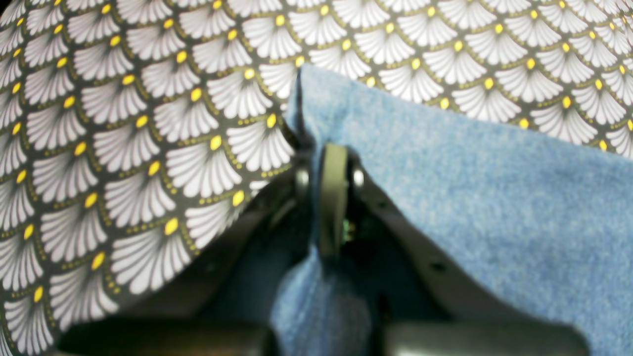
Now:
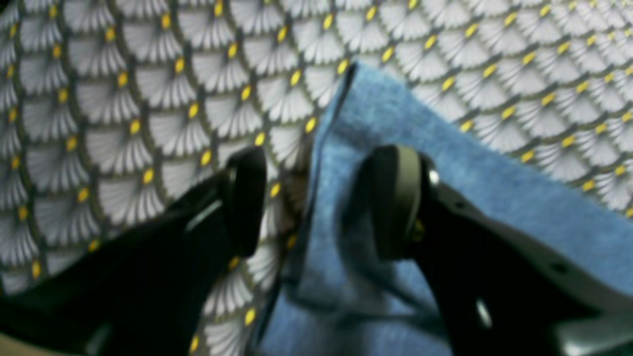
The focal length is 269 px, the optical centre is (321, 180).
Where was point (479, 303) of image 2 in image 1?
on the gripper
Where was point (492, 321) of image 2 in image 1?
on the gripper
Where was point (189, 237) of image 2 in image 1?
on the gripper
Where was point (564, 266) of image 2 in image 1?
on the gripper
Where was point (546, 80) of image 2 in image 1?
out of view
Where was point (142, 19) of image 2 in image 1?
out of view
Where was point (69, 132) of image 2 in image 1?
out of view
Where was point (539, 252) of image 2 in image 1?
on the gripper
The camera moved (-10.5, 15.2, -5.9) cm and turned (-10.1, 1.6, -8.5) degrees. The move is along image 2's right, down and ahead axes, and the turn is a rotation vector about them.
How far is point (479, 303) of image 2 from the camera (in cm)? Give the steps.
In image 1: it moves with the camera, so can't triangulate
Depth ≈ 6.8 cm
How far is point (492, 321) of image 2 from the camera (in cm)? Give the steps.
In image 1: it moves with the camera, so can't triangulate
Depth ≈ 6.5 cm
